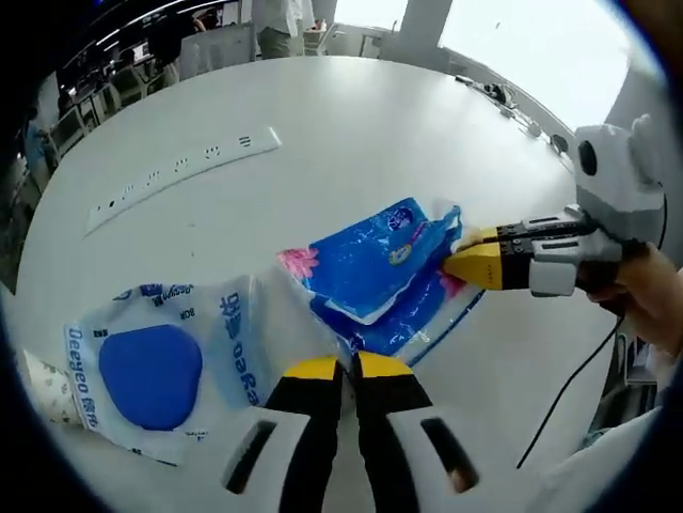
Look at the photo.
Prompt: Need depth of the spot at pixel <514, 109> from the camera. Roughly is fine.
Response: 83 centimetres

Prompt: Give me the range from the camera to the spot at pixel <228, 337>. Roughly is fine.
Response: 12 centimetres

Prompt: How far away from the viewer does the spot at pixel <250, 175> sit? Roughly is fine.
Response: 20 centimetres

Prompt: Next, the distance between the spot at pixel <265, 231> and the spot at pixel <250, 175>. Roughly is fine.
Response: 7 centimetres

